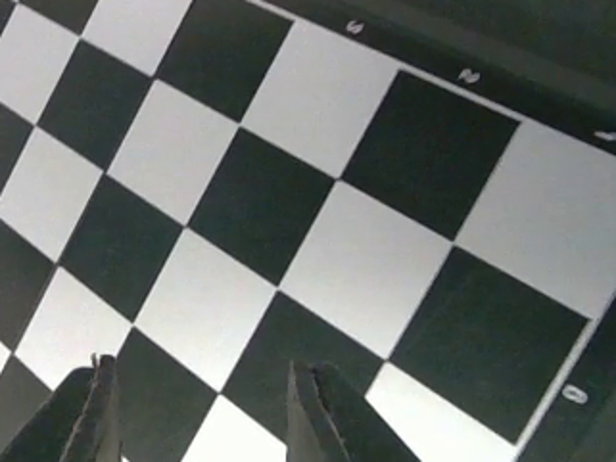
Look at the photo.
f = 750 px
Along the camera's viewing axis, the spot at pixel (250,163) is 198 mm out.
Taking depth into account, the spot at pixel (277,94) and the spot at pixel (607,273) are 86 mm apart.
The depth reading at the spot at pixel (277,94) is 197 mm.
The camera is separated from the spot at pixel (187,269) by 203 mm.
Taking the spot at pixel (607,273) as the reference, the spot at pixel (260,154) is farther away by 28 mm.
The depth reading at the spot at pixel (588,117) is 172 mm.
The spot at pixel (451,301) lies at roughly 179 mm from the camera.
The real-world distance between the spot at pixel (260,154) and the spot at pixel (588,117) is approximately 77 mm.
